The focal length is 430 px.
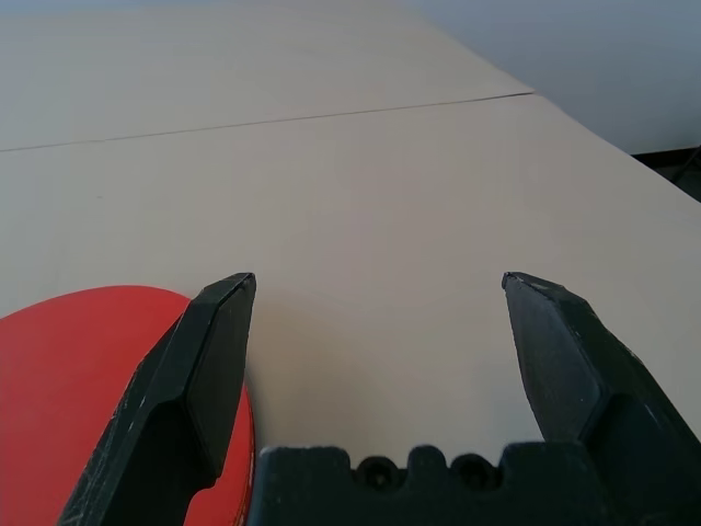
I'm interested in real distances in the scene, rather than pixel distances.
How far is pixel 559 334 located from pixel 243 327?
0.07 meters

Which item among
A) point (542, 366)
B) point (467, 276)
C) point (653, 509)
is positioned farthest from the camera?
point (467, 276)

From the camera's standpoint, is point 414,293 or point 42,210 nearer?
point 414,293

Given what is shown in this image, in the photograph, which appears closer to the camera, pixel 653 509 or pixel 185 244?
pixel 653 509

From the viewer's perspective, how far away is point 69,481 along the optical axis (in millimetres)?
143

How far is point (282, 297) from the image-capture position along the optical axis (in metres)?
0.21

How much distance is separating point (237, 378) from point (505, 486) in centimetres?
6.8

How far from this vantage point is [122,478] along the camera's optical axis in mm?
64

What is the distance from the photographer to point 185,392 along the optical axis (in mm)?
76

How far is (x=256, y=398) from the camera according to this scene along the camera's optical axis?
172 millimetres

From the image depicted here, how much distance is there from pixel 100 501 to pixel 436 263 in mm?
188

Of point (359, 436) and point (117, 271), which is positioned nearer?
point (359, 436)

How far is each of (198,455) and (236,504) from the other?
0.227ft

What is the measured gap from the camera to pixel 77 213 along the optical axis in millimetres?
286

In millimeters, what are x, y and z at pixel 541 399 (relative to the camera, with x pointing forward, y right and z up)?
(98, 45, -31)

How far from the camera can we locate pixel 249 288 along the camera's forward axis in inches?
4.67

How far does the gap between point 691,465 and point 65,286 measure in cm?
26.2

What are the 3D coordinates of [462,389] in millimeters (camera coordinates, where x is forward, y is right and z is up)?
(168, 47, -50)

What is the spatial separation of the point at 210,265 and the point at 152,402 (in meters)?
0.17

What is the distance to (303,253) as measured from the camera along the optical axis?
239 millimetres

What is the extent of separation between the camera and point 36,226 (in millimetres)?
277

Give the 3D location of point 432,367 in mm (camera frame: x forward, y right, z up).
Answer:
(177, 36, -43)

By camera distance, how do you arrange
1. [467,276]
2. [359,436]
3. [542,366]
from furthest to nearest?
[467,276], [359,436], [542,366]
